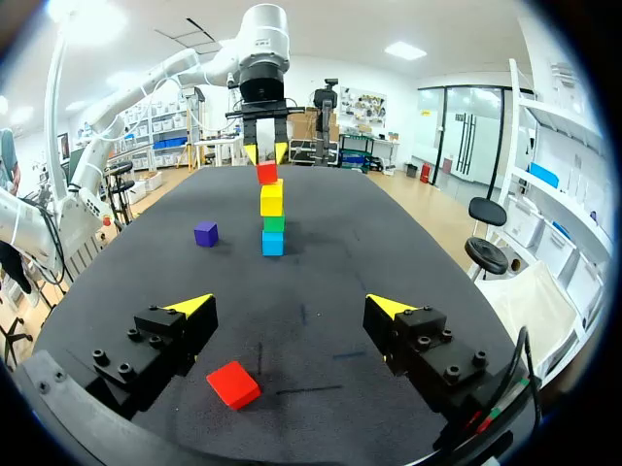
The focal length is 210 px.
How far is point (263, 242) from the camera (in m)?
0.30
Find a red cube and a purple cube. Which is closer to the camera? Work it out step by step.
Red cube: at (231, 382), depth: about 11.3 cm
Purple cube: at (206, 232), depth: about 30.0 cm
Depths: 11.3 < 30.0
Closer to the camera: red cube
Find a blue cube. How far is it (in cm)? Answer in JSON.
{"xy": [273, 242], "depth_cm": 29.7}
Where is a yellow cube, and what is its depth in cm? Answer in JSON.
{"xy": [270, 206], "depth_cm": 28.4}
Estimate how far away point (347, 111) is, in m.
4.13
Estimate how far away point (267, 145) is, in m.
4.17
